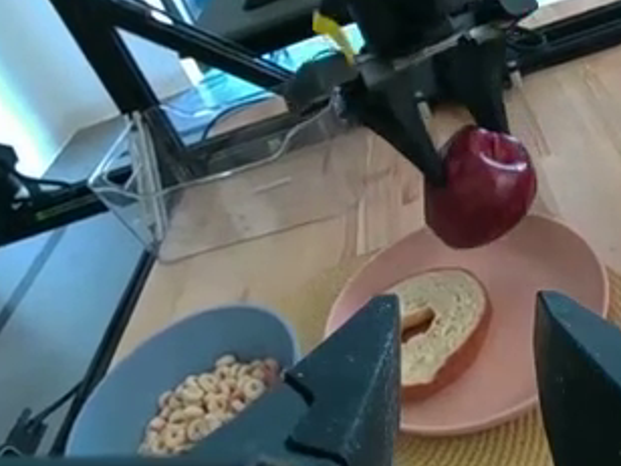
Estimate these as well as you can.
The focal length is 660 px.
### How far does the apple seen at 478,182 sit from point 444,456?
0.166 meters.

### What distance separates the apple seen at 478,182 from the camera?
0.398 meters.

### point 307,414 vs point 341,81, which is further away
Point 341,81.

